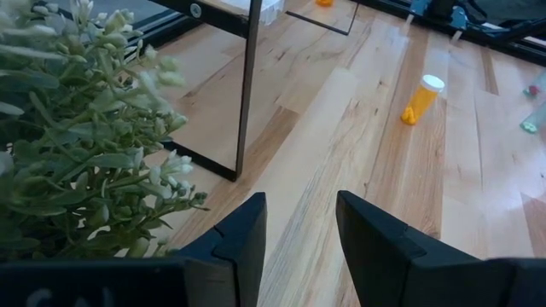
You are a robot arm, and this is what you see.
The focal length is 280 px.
From this vantage point, how far off is pixel (x=119, y=149)? Roughly is fine.
Answer: 10 cm.
Does the gap between the lens and pixel (x=46, y=157) exceed 20 cm? (Y/N)
Answer: N.
Identify the one closer to the camera: pixel (x=24, y=95) or pixel (x=337, y=180).
Answer: Pixel (x=24, y=95).
Work out how far pixel (x=36, y=207) is from the camera's viewpoint. Roughly is fine.
Answer: 9 cm.
Distance of pixel (x=258, y=140) from the lens? Roughly is fine.
Answer: 30 cm.
i need the depth for pixel (x=253, y=147)
Roughly is fine.
Answer: 29 cm.
